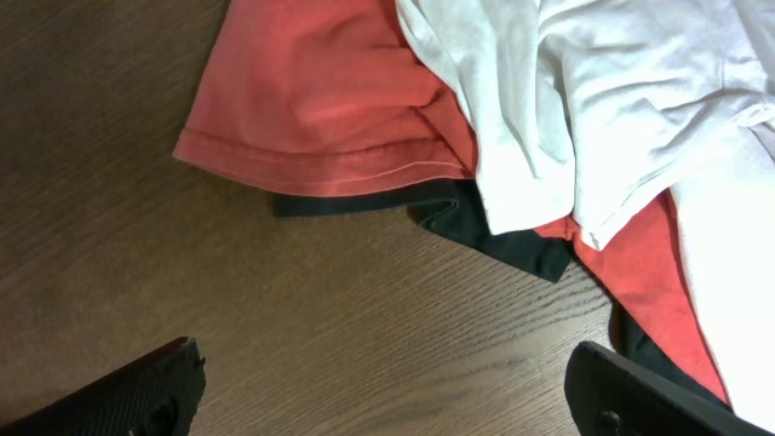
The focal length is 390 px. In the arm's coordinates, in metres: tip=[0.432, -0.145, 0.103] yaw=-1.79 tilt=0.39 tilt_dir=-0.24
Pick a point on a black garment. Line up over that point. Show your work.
Black garment: at (442, 201)
Going straight down, the gripper lands at: (383, 275)
Gap right in the picture ≈ 0.029 m
Gap up in the picture ≈ 0.038 m
Picture right, in the arm's axes = (cos(yaw), sin(yaw)) = (cos(-1.79), sin(-1.79)) = (-0.217, -0.976)
Picture up, in the arm's axes = (-sin(yaw), cos(yaw)) = (0.976, -0.217)
Move = gap right × picture right + gap up × picture up = 0.029 × (-0.217, -0.976) + 0.038 × (0.976, -0.217) = (0.031, -0.037) m
Goal = tip + move = (0.432, -0.145) + (0.031, -0.037) = (0.463, -0.182) m
Distance to move = √(0.031² + (-0.037)²) = 0.048 m
Lined up already (within 0.02 m)? 0.048 ≥ 0.02, so no
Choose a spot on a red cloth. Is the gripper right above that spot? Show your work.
Red cloth: at (327, 119)
Going straight down, the gripper lands at: (383, 275)
Gap right in the picture ≈ -0.028 m
Gap up in the picture ≈ 0.079 m
Picture right, in the arm's axes = (cos(yaw), sin(yaw)) = (cos(-1.79), sin(-1.79)) = (-0.217, -0.976)
Picture up, in the arm's axes = (-sin(yaw), cos(yaw)) = (0.976, -0.217)
Move = gap right × picture right + gap up × picture up = -0.028 × (-0.217, -0.976) + 0.079 × (0.976, -0.217) = (0.083, 0.010) m
Goal = tip + move = (0.432, -0.145) + (0.083, 0.010) = (0.515, -0.135) m
Distance to move = √(0.083² + 0.010²) = 0.084 m
Lined up (within 0.02 m)? 0.084 ≥ 0.02, so no
